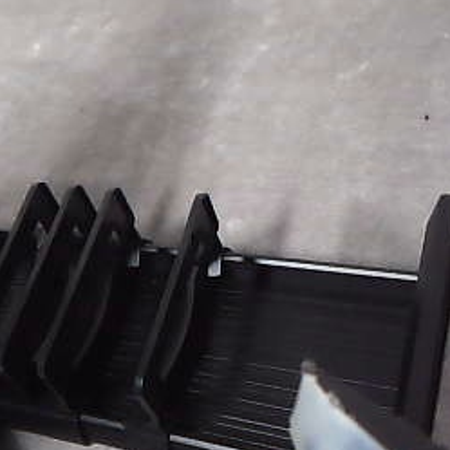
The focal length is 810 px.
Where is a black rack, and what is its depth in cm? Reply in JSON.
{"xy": [67, 329], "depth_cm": 37.9}
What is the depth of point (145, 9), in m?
0.599
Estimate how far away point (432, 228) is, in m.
0.336
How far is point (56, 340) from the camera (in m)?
0.369
